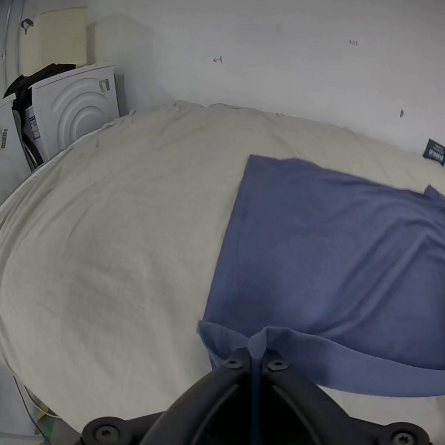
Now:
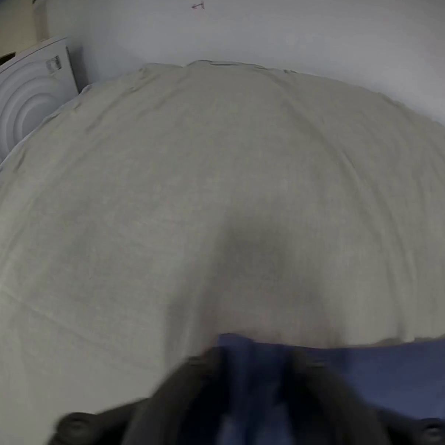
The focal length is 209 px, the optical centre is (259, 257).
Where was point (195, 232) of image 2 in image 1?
[228, 168]
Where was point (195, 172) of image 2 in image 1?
[226, 154]
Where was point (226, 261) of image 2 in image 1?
[239, 174]
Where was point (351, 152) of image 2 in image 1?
[298, 152]
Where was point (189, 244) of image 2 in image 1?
[226, 170]
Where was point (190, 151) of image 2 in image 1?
[222, 148]
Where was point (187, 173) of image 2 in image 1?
[222, 154]
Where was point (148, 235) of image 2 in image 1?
[208, 168]
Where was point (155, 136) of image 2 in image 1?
[203, 141]
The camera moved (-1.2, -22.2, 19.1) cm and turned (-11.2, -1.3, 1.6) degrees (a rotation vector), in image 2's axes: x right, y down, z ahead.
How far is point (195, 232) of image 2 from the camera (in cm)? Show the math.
Same point in image 1: (228, 168)
Lens distortion: too large to triangulate
Estimated depth ≈ 14.7 cm
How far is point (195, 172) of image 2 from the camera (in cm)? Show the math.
Same point in image 1: (226, 154)
Lens distortion: too large to triangulate
Estimated depth ≈ 17.8 cm
